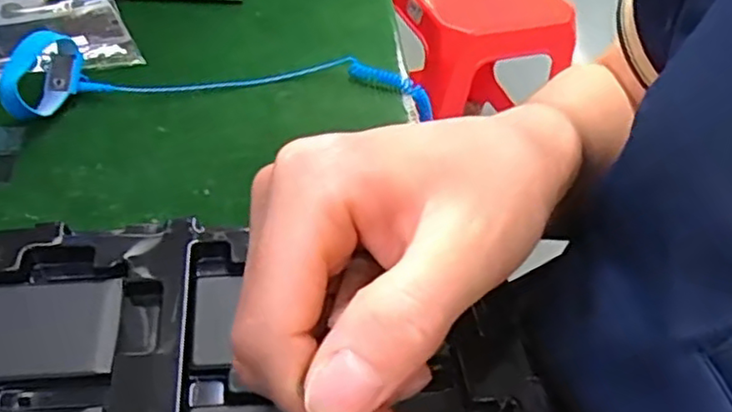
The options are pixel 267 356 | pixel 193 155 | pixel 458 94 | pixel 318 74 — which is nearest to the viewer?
pixel 267 356

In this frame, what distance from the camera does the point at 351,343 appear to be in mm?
146

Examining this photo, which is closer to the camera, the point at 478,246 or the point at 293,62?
the point at 478,246

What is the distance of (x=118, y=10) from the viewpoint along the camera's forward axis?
527 millimetres

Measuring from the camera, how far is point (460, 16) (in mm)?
1217

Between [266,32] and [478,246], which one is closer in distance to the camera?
[478,246]

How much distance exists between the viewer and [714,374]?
0.582 feet

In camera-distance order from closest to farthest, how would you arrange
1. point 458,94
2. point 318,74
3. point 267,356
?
1. point 267,356
2. point 318,74
3. point 458,94

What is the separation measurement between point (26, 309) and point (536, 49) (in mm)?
1063

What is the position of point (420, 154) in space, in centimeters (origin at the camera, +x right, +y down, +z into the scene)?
(1.4, -1.3, 17.2)

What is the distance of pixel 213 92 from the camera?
47.7 cm

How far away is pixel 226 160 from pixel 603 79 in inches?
9.16

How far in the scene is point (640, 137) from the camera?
22.5 centimetres

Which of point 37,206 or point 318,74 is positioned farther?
point 318,74

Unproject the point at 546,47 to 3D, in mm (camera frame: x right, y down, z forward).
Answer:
(315, -277, 1186)

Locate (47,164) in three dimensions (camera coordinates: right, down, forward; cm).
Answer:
(-20.4, -2.6, 41.1)

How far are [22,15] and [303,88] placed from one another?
0.237 metres

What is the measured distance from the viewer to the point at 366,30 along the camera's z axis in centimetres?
57.5

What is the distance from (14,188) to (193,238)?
7.08 inches

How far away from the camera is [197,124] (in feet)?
1.491

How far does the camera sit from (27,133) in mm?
424

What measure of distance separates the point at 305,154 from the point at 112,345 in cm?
15.0

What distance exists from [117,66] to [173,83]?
4.5 centimetres
